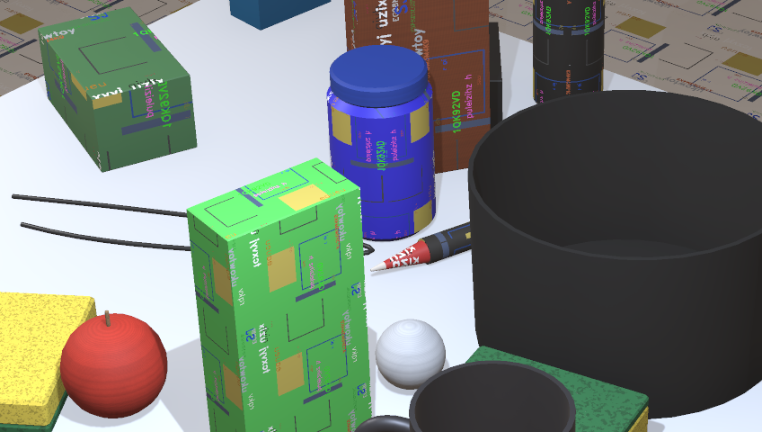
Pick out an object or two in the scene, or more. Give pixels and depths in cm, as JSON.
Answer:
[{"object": "jar", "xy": [385, 137], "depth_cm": 131.0}, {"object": "box", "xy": [118, 88], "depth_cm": 143.2}]

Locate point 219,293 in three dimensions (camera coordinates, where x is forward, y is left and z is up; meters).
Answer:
(1.063, 0.086, -0.041)

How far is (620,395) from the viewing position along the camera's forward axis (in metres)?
1.15

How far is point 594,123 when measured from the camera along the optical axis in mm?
1298

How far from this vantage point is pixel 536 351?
118.5 cm

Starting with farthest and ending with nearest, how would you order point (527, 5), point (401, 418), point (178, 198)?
point (527, 5), point (178, 198), point (401, 418)

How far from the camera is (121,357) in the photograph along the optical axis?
1.17m

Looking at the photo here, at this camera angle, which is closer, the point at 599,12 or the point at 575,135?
the point at 575,135

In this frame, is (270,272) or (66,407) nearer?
(270,272)

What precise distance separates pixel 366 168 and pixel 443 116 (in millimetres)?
108

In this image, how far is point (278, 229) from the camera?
41.31 inches

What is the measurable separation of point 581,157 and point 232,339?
0.34 meters

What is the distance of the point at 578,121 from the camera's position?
1295mm

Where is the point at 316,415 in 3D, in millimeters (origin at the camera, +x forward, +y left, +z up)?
(1126, 36, -112)

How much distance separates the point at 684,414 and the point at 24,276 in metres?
0.45

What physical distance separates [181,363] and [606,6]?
7.022ft

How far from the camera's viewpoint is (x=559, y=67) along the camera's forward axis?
58.08 inches

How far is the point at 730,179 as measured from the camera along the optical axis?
1.28 m
